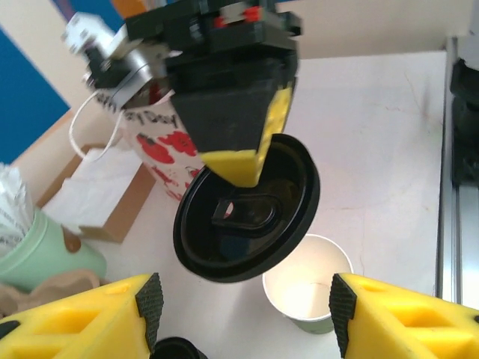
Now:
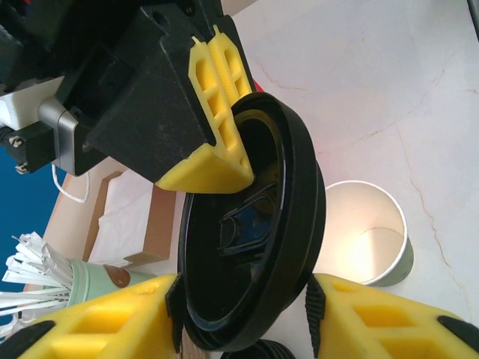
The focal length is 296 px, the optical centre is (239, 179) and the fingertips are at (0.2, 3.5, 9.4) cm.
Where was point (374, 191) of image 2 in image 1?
[336, 253]
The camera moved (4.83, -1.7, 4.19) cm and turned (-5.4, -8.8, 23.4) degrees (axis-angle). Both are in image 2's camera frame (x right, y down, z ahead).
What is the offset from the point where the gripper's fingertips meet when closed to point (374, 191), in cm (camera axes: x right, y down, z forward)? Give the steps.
Same point in image 1: (336, 253)
Lens distortion: small
Without the rotation = (336, 253) rotated by (5.4, 8.8, -23.4) degrees = (404, 173)
Shift in x = 404 - 374 = 30 px
Pixels from centre = 404 - 239 = 165 px
Depth = (focal length * move right - pixels from centre * move ahead) / shift = (296 * 4.83 - 165 * 4.19) / 30 = (1429.68 - 691.35) / 30 = 738.33 / 30 = 24.6 cm
Right of the camera = (x - centre x) * depth / focal length = (374 - 239) * 24.6 / 296 = 11.2 cm
Down from the camera = (y - centre y) * depth / focal length = (191 - 179) * 24.6 / 296 = 1.0 cm
Offset = (right, down, depth) - fingertips = (11.2, 1.0, 24.6) - (0.2, 3.5, 9.4) = (11.0, -2.5, 15.2) cm
Is that point where the fingertips would close? no
